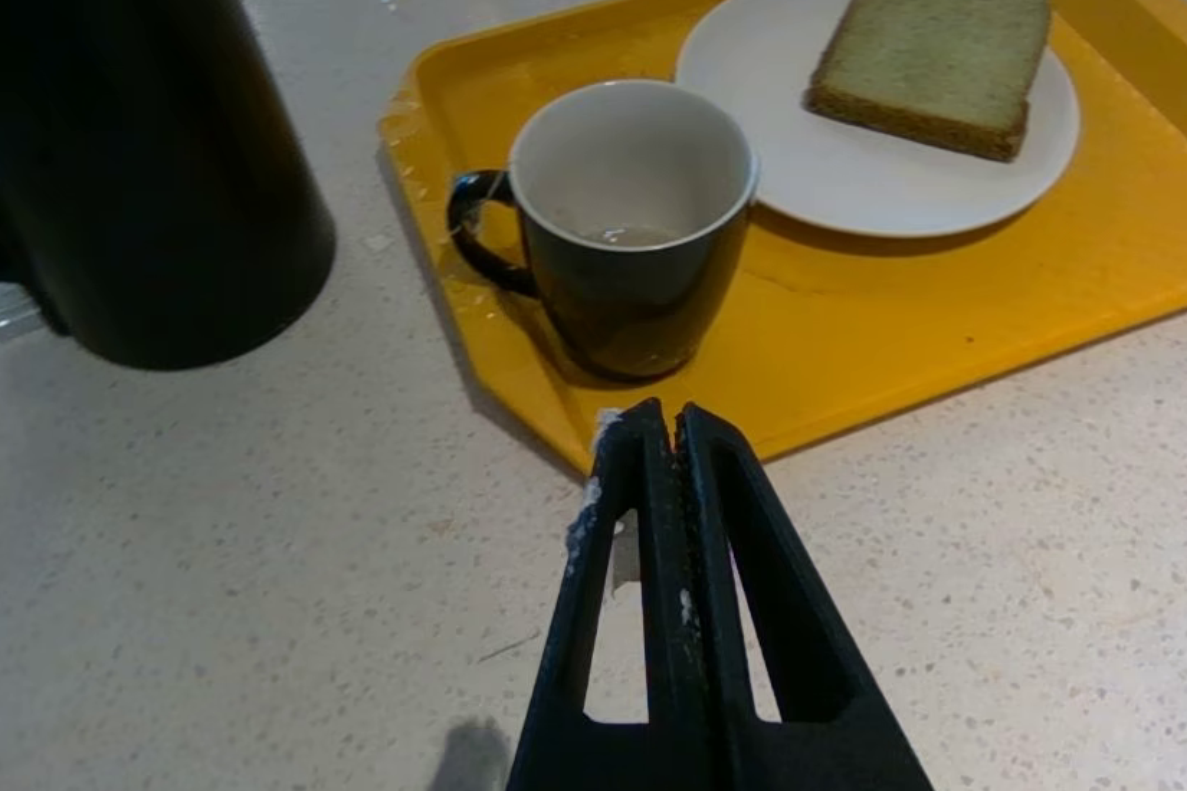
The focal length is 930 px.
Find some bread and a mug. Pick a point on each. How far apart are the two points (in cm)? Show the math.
Bread: at (924, 74), depth ≈ 47.4 cm
Mug: at (630, 174), depth ≈ 38.9 cm
Gap across the image ≈ 17.5 cm
Depth gap = 47.4 − 38.9 = 8.5 cm
Distance = √(gap across the image² + depth gap²) = √(17.5² + 8.5²) = 19.5 cm
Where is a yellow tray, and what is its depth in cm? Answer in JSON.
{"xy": [866, 322], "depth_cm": 43.0}
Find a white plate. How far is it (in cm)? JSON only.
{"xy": [853, 179], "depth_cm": 46.4}
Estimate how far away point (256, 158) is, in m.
0.370
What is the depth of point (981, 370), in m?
0.406
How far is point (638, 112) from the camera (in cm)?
36.7
